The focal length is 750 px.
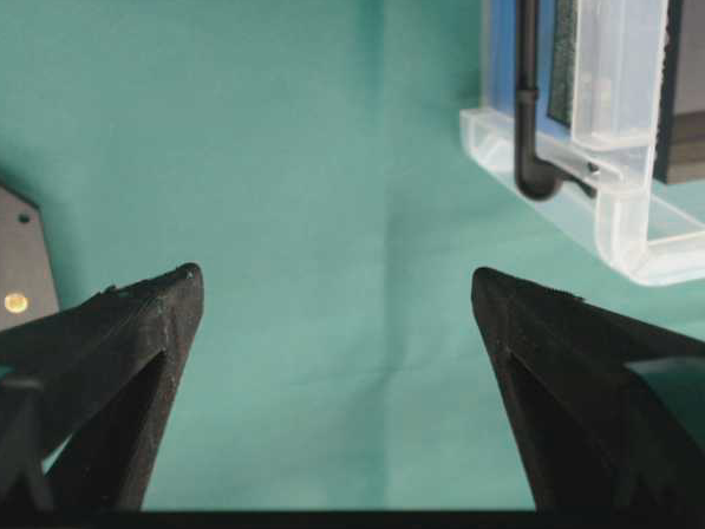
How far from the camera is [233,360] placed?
449 mm

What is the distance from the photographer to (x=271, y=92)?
1.281 ft

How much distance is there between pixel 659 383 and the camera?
3.78 inches

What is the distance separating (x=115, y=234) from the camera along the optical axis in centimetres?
39.9

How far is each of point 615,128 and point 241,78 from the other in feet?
0.643

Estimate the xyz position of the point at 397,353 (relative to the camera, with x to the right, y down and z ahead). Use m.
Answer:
(0.028, 0.056, 0.478)

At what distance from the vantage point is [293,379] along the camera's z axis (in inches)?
18.34

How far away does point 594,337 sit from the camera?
0.375 ft

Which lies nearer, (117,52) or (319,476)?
(117,52)

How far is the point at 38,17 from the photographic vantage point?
0.347 m

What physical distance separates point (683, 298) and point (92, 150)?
395 mm

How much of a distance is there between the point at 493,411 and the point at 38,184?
0.324 metres

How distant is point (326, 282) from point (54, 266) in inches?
5.95

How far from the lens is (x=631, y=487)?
0.313 feet

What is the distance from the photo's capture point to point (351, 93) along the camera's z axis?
15.81 inches

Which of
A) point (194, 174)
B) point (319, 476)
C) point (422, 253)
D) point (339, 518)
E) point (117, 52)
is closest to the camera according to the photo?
point (339, 518)

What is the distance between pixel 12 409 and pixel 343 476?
0.437 metres

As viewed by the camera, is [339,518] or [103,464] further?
[103,464]

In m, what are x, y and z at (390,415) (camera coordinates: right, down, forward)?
(0.025, 0.099, 0.496)

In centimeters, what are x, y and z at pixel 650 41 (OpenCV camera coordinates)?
(10.0, -7.5, 25.4)

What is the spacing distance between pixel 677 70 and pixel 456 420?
0.923 ft

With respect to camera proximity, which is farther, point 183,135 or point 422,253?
point 422,253

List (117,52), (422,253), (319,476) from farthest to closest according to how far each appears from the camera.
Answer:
(319,476), (422,253), (117,52)
